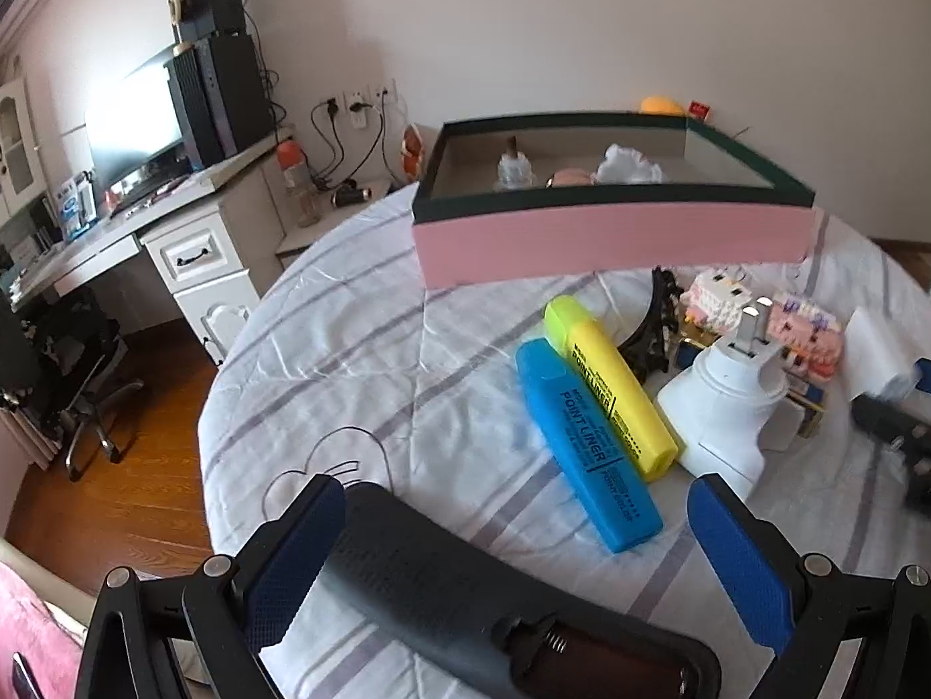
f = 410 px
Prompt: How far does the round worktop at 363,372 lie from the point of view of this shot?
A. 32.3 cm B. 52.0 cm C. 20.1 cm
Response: C. 20.1 cm

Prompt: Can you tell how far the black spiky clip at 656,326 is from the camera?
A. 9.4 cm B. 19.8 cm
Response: B. 19.8 cm

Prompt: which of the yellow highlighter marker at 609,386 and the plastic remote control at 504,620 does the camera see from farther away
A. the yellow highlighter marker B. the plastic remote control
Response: A. the yellow highlighter marker

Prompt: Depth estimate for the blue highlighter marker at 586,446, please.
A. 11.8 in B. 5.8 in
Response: B. 5.8 in

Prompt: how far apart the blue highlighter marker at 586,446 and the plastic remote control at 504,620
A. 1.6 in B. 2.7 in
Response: B. 2.7 in

